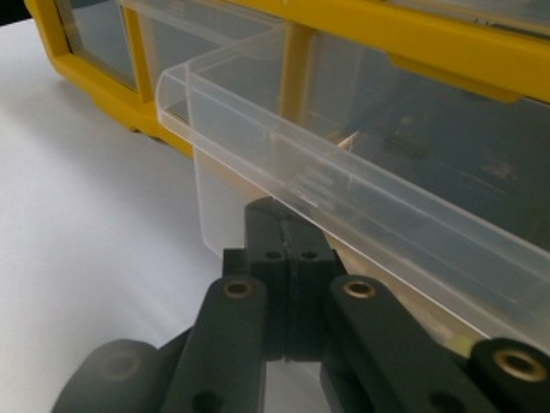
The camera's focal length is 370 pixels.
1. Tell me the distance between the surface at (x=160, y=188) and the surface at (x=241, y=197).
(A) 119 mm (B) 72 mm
A
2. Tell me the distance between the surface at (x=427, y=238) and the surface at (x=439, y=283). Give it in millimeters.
10 mm.
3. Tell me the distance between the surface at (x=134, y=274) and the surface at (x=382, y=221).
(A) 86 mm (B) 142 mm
B
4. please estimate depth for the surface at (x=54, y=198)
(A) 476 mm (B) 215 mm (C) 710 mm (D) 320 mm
B
